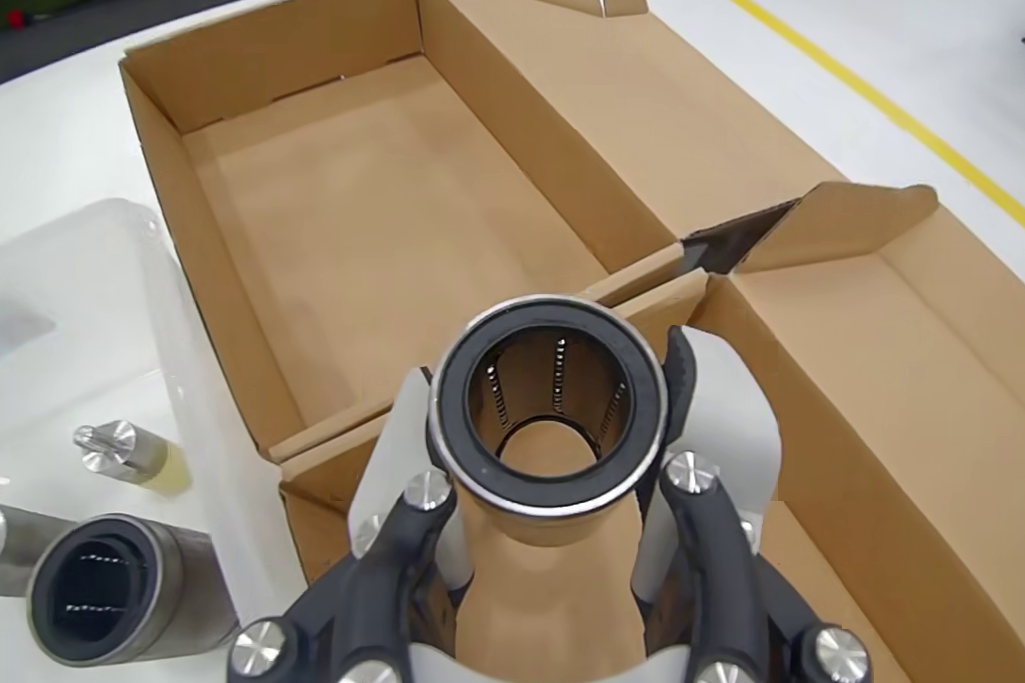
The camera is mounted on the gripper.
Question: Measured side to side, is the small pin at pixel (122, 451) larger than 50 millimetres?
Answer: no

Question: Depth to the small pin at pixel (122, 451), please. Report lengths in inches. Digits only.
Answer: 8.0

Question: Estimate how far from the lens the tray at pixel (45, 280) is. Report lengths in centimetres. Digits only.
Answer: 20.0

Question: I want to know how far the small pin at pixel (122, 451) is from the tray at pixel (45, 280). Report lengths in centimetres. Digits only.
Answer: 8.6

